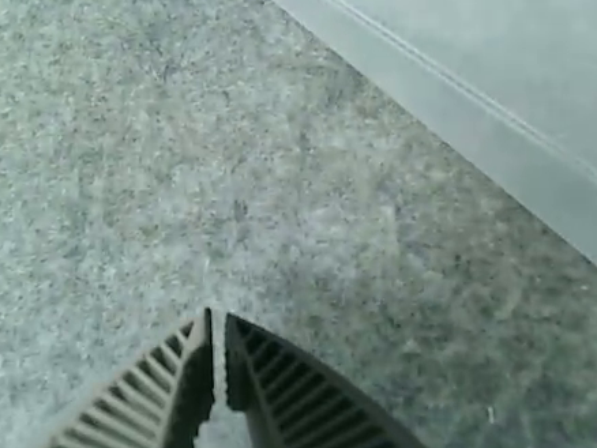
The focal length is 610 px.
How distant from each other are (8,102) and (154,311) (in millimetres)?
84

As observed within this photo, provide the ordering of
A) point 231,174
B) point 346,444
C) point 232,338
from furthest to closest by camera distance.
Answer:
point 231,174 → point 232,338 → point 346,444

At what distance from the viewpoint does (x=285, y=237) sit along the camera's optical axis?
16.5 cm

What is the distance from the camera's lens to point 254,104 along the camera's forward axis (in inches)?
7.01

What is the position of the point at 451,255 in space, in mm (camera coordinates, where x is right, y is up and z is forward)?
(39, -8, 159)

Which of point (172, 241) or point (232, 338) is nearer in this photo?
point (232, 338)

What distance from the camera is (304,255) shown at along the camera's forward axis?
16.3 cm

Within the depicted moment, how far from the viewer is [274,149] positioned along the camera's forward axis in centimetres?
17.3

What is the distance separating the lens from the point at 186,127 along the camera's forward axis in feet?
0.585

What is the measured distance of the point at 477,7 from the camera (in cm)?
18.0

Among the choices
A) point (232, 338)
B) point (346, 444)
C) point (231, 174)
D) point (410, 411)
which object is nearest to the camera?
point (346, 444)

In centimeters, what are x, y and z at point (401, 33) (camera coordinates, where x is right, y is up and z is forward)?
(3.0, 5.5, 18.0)

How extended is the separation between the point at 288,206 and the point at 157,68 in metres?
0.061

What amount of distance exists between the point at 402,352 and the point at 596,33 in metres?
0.102

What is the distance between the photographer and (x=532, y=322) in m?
0.152

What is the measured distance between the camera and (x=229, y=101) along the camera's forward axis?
0.179 m

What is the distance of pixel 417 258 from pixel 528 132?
0.148 ft

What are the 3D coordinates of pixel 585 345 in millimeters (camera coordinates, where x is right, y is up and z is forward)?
(67, -29, 149)

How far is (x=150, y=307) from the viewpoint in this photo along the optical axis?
163 millimetres

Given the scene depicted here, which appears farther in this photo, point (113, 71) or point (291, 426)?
point (113, 71)

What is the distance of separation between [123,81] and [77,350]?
81mm

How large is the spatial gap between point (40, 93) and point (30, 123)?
0.034 ft

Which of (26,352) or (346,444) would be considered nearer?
(346,444)
